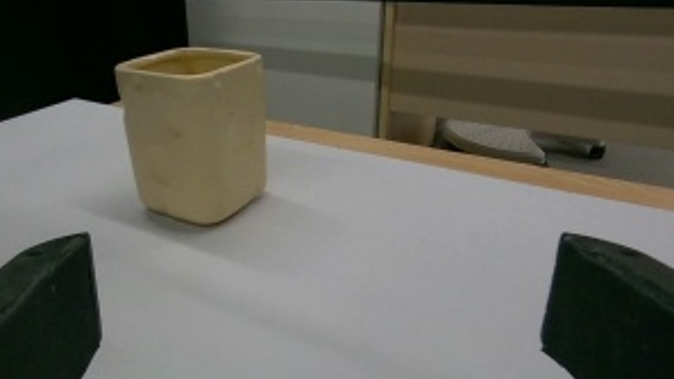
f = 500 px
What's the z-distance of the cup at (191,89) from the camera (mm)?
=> Somewhere near 301 millimetres.
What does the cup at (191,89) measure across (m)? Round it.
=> 0.10 metres wide.
